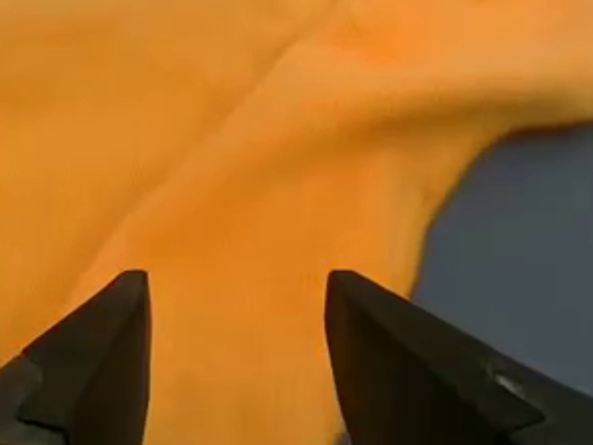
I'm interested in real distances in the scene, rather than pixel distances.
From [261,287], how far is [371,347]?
0.09 meters

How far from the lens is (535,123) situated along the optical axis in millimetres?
244

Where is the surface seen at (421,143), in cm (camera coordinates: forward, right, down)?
(21.8, 3.9, -2.6)

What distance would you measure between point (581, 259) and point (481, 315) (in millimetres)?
44

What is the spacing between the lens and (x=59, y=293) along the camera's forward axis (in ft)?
0.55

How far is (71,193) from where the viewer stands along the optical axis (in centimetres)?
18.1

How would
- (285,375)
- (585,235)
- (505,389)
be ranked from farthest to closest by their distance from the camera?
1. (585,235)
2. (285,375)
3. (505,389)

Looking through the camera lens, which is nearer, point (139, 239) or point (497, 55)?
point (139, 239)

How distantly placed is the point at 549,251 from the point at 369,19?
0.318 ft

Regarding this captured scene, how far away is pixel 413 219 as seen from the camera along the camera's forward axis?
0.681ft

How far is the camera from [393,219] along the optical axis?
20.3 centimetres

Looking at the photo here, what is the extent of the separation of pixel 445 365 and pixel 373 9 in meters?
0.18

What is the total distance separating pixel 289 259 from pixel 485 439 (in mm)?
123

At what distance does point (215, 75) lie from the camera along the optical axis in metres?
0.21

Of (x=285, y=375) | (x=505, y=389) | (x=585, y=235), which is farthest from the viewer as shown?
(x=585, y=235)

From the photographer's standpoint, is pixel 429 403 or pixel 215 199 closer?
pixel 429 403

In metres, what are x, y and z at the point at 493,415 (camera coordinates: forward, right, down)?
(0.066, 0.018, 0.018)

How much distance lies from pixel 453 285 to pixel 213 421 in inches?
3.37

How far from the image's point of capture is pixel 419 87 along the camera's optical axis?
0.21 metres

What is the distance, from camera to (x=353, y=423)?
3.88 inches

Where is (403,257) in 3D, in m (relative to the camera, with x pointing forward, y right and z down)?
(0.200, 0.030, 0.010)

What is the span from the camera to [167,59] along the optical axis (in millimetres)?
209

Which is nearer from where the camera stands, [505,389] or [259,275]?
[505,389]
